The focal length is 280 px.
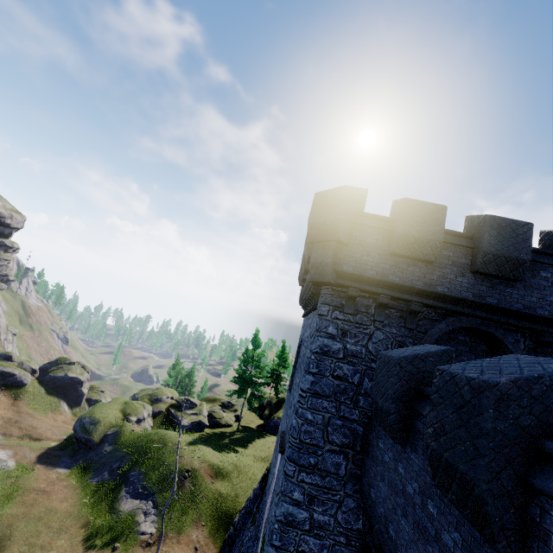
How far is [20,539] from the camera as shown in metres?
14.1

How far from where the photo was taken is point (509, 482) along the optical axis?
3.13m

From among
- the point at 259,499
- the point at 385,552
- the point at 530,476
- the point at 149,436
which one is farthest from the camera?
the point at 149,436

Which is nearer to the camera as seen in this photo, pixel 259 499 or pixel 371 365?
pixel 371 365

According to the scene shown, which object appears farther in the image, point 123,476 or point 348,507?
point 123,476

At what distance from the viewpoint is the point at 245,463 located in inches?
955

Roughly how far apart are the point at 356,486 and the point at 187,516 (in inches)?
551

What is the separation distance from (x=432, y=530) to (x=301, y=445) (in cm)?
443

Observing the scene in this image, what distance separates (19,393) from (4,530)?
2260 centimetres

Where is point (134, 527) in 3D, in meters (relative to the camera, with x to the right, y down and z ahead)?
(-8.06, 14.23, 15.68)

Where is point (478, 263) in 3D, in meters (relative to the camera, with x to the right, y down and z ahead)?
(6.15, -0.38, 8.42)

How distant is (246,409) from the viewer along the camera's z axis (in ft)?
149

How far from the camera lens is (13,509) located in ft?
52.8

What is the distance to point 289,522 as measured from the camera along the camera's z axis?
26.5 ft

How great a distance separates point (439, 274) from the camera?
28.7 ft

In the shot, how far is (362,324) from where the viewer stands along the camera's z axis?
9023 millimetres

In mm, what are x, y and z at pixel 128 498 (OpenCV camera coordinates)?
(-9362, 14002, 17469)

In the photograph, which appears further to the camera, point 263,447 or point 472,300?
point 263,447

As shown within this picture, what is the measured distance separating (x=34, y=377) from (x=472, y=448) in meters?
47.1

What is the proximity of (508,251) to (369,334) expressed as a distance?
4783mm

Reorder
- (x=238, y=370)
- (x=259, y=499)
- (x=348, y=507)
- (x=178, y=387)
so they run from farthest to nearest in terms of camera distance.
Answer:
1. (x=178, y=387)
2. (x=238, y=370)
3. (x=259, y=499)
4. (x=348, y=507)

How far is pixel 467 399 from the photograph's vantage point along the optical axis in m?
3.69

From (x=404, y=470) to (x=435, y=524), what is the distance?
4.35ft
